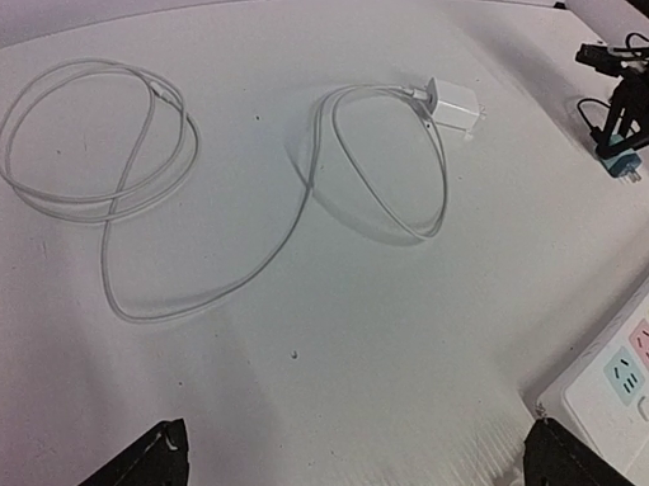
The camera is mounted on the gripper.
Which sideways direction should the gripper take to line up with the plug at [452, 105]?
Right.
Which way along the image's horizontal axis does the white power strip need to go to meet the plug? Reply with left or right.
Left.
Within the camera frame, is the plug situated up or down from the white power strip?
Up.
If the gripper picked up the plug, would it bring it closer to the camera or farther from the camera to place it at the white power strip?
Closer.
